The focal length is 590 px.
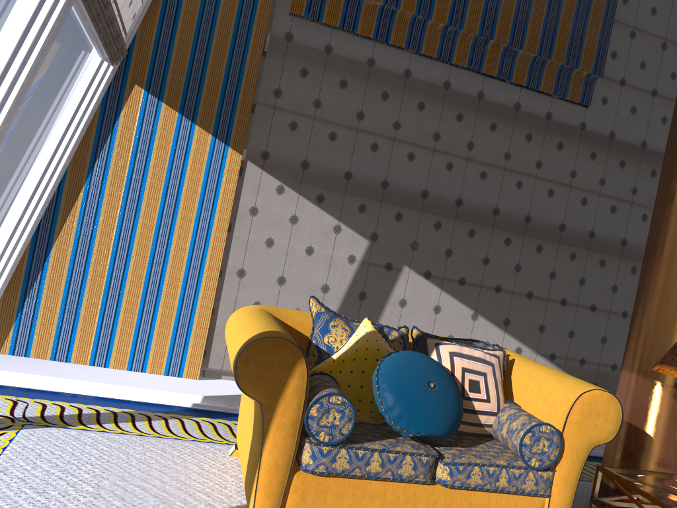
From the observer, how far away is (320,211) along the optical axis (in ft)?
14.9

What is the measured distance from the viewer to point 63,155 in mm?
3916

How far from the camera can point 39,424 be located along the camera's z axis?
310 centimetres

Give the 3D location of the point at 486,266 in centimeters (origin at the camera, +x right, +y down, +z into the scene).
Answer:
(114, 6, 494)

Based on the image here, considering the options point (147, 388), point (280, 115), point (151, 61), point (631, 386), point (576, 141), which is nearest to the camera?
point (631, 386)

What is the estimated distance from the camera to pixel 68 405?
3.47 metres

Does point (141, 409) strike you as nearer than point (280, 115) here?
Yes

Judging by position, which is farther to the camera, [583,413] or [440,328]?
[440,328]

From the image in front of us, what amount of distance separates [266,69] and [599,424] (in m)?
3.26

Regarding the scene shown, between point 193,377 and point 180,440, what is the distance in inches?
42.4

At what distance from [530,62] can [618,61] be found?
935mm

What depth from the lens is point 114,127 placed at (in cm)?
408

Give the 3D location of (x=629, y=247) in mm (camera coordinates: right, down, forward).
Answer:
(2527, -120, 5320)

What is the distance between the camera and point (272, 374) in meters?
2.34

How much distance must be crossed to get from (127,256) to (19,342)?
910mm

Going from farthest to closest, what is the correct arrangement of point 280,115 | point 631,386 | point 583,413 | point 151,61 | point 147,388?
point 280,115
point 151,61
point 147,388
point 631,386
point 583,413

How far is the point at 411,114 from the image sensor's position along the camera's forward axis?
185 inches

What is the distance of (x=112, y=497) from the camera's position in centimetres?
247

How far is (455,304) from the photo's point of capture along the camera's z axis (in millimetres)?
4887

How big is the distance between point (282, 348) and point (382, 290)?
2.41 metres

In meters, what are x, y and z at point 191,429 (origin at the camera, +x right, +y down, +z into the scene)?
(-0.95, 1.01, 3.49)

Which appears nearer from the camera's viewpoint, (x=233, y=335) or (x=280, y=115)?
(x=233, y=335)

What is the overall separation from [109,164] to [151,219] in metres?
0.47
